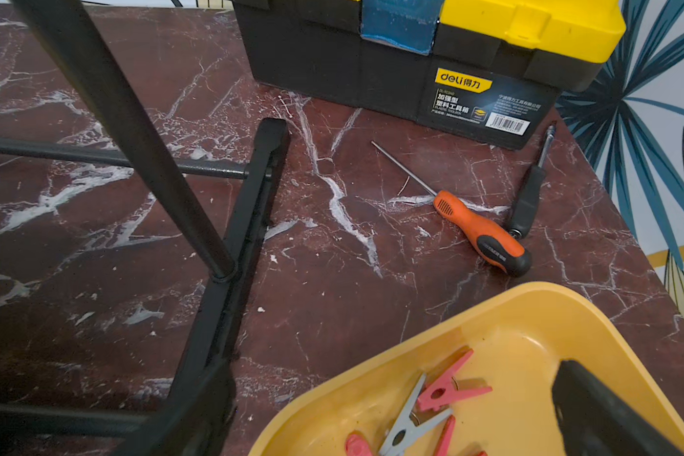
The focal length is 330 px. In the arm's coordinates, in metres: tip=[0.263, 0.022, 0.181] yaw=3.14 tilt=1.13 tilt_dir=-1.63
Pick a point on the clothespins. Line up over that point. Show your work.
Clothespins: pixel (429, 395)
Spot straight below the gripper: (363, 427)
Error right in the image ~ 0.045 m
Error up in the image ~ 0.017 m
Image right, in the arm's axes = (cos(yaw), sin(yaw)) = (cos(3.14), sin(3.14)) = (-1.000, 0.002)
Image up, in the arm's axes = (-sin(yaw), cos(yaw)) = (-0.002, -1.000)
Move = error right * image right + error up * image up = 0.045 * (-1.000, 0.002) + 0.017 * (-0.002, -1.000) = (-0.045, -0.017) m
New position = tip + move = (0.263, 0.022) + (-0.045, -0.017) = (0.218, 0.005) m
Distance to move = sqrt((-0.045)**2 + (-0.017)**2) = 0.048 m
Lined up before moving (within 0.02 m)? 0.048 >= 0.02, so no
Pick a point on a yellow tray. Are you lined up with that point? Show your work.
Yellow tray: pixel (515, 347)
Spot straight below the gripper: (363, 427)
Error right in the image ~ 0.119 m
Error up in the image ~ 0.051 m
Image right, in the arm's axes = (cos(yaw), sin(yaw)) = (cos(3.14), sin(3.14)) = (-1.000, 0.002)
Image up, in the arm's axes = (-sin(yaw), cos(yaw)) = (-0.002, -1.000)
Move = error right * image right + error up * image up = 0.119 * (-1.000, 0.002) + 0.051 * (-0.002, -1.000) = (-0.119, -0.051) m
New position = tip + move = (0.263, 0.022) + (-0.119, -0.051) = (0.144, -0.029) m
Distance to move = sqrt((-0.119)**2 + (-0.051)**2) = 0.129 m
Lined up (within 0.02 m)? 0.129 >= 0.02, so no
